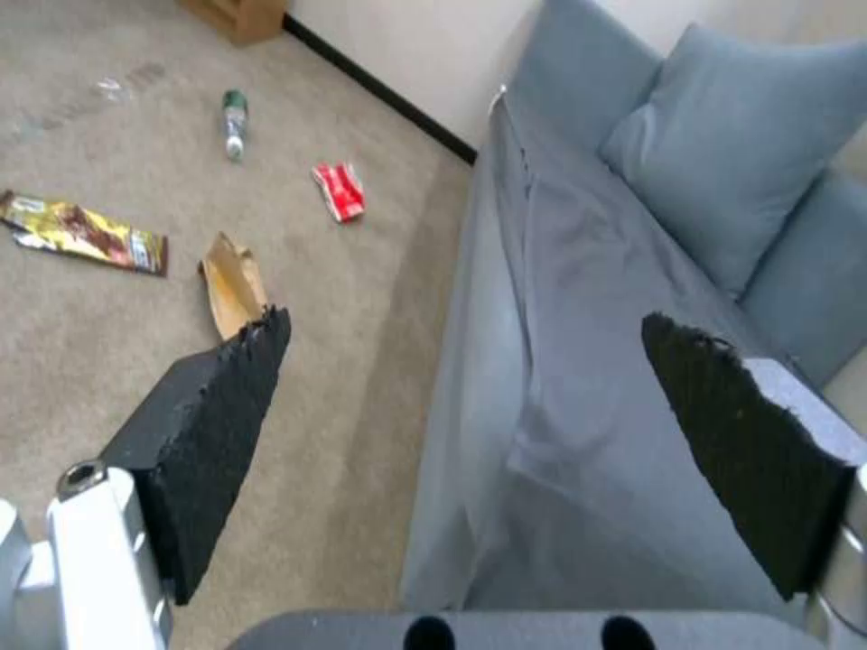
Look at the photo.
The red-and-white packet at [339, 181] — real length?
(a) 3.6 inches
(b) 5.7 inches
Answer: b
